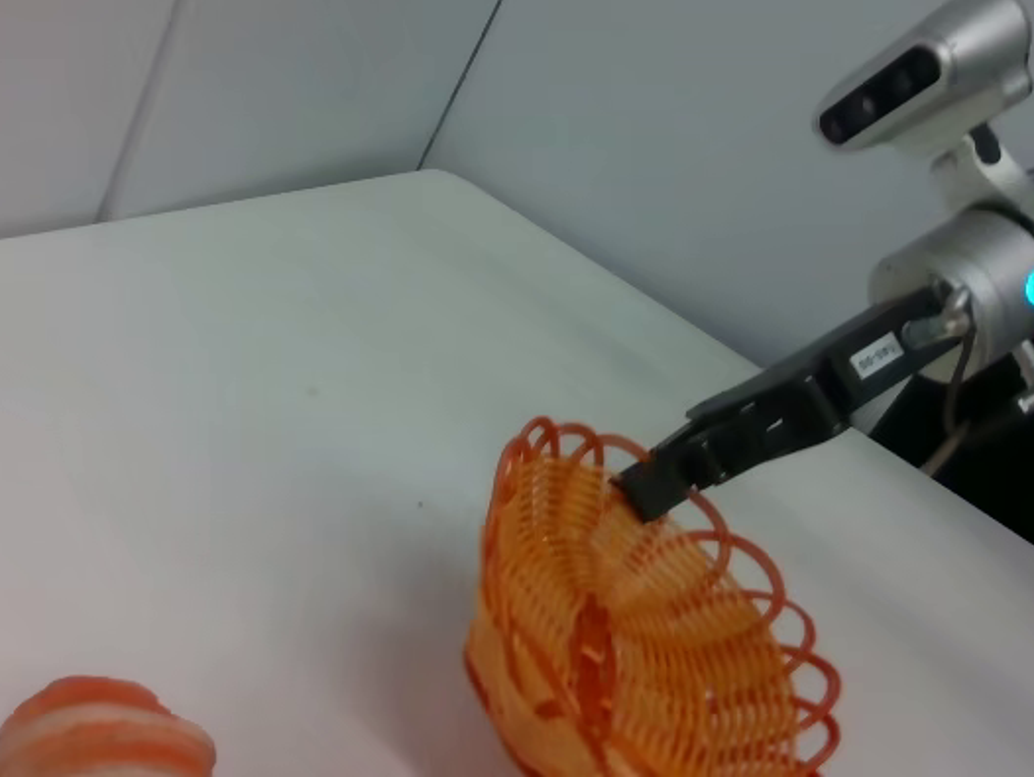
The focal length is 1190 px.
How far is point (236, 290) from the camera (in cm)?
60.8
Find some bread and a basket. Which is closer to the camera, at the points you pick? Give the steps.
Bread: at (99, 728), depth ≈ 28.1 cm
Basket: at (639, 630), depth ≈ 43.3 cm
Depths: 28.1 < 43.3
Closer to the camera: bread
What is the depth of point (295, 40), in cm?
67.3
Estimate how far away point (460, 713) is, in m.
0.41
